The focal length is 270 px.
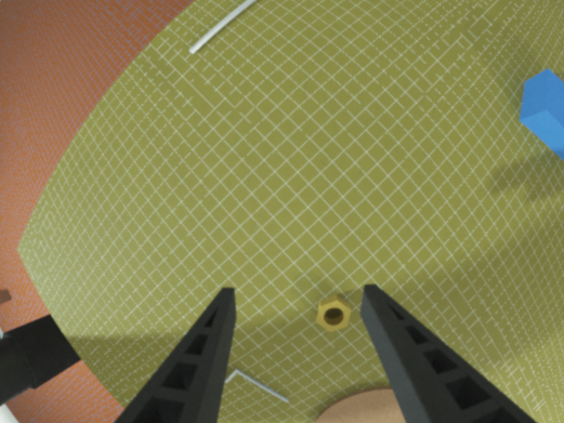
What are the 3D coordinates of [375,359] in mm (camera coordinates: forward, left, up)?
(164, -66, -104)

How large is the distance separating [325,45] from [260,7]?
6.0cm

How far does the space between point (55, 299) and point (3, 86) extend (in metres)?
2.484

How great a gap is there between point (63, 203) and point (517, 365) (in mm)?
434

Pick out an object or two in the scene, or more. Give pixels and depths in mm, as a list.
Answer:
- hex key (256,382): 173 mm
- nut (333,321): 161 mm
- block (552,117): 110 mm

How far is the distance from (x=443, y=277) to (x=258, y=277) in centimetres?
12.4

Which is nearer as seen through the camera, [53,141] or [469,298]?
[469,298]

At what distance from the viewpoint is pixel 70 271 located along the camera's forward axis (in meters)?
0.192

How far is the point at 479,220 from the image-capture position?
0.494ft

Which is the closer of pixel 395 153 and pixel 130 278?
pixel 395 153

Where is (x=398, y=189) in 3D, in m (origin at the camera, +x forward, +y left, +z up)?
(0.157, -0.072, 0.013)

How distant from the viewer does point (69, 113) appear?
106.5 cm

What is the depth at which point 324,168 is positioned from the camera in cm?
16.2

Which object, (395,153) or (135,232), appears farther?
(135,232)

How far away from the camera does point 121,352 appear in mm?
190

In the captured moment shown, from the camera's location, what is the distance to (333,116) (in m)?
0.159

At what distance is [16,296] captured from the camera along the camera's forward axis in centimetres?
122.0

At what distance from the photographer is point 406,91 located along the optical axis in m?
0.152
